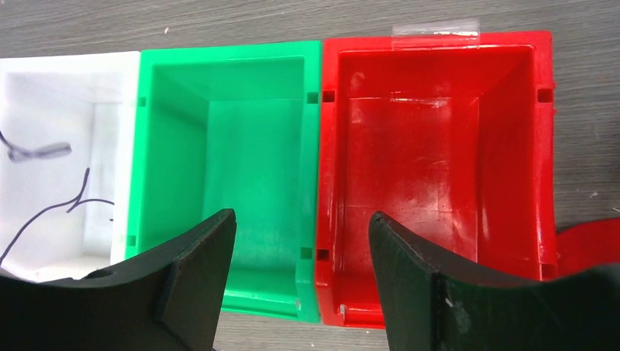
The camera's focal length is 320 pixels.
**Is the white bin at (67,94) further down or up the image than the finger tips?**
The white bin at (67,94) is further up in the image.

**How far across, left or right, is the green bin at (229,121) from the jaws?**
Just about 6.3 centimeters to the left.

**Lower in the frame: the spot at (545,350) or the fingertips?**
In the frame, the spot at (545,350) appears lower than the fingertips.

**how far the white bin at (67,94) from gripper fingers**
25.1 centimeters, roughly.

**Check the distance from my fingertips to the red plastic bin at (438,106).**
Something like 15.8 centimeters.

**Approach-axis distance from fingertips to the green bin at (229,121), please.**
13.1 centimeters in the pointing direction.

